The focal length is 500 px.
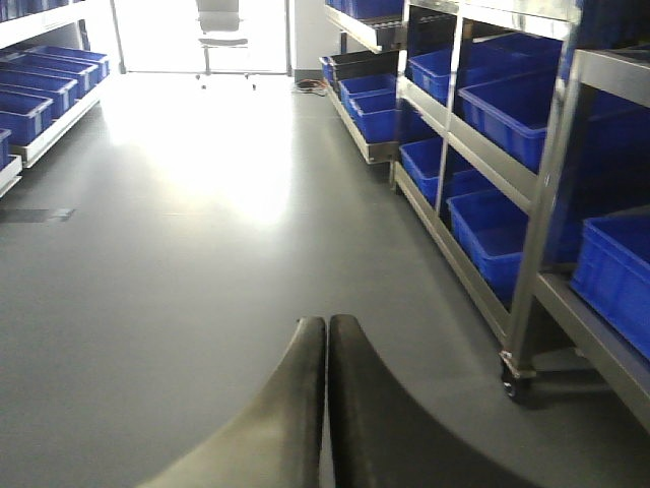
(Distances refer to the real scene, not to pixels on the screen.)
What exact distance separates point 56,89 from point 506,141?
9.251 ft

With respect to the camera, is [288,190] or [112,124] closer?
[288,190]

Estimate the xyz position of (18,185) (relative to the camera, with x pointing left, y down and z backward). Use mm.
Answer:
(1602, -223, -2662)

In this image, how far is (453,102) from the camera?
5.745 feet

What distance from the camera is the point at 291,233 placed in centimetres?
218.7

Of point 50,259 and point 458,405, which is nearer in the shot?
point 458,405

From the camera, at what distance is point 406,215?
7.662ft

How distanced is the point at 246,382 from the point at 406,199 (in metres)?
1.394

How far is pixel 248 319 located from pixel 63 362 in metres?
0.542

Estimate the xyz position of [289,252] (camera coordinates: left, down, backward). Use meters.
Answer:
(0.136, 0.101, -2.034)

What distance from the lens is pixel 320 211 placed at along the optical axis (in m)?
2.372

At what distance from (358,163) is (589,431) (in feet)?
6.511

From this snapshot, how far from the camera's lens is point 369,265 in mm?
1938

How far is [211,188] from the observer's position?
264.2 cm

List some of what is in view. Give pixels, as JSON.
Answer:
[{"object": "chair", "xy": [221, 24]}]

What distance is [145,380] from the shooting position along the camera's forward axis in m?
1.399

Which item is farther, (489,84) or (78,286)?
(78,286)

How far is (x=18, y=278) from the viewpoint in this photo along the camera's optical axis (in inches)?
73.27
